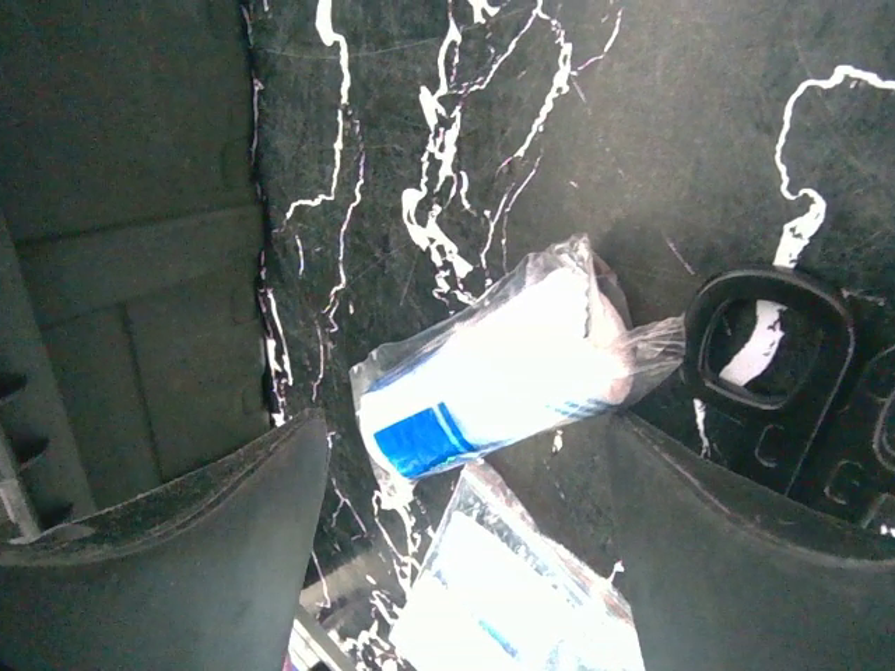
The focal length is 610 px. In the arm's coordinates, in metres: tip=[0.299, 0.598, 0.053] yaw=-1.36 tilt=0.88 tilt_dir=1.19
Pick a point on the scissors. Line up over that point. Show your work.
Scissors: pixel (822, 457)
Going straight down, the gripper lands at: (464, 419)
Gap right in the picture: about 0.072 m
Gap up in the picture: about 0.012 m, after correcting for the viewing angle (in raw pixels, the point is below the landing spot)
Picture right, in the arm's axes = (cos(yaw), sin(yaw)) = (cos(-1.36), sin(-1.36)) = (0.209, -0.978)
Picture up, in the arm's axes = (-sin(yaw), cos(yaw)) = (0.978, 0.209)
Move = gap right * picture right + gap up * picture up = 0.072 * (0.209, -0.978) + 0.012 * (0.978, 0.209) = (0.027, -0.068) m
Goal = tip + move = (0.299, 0.598) + (0.027, -0.068) = (0.326, 0.530) m
Length of the move = sqrt(0.027^2 + (-0.068)^2) = 0.073 m
Lined up before the move (within 0.02 m)? 0.073 >= 0.02, so no
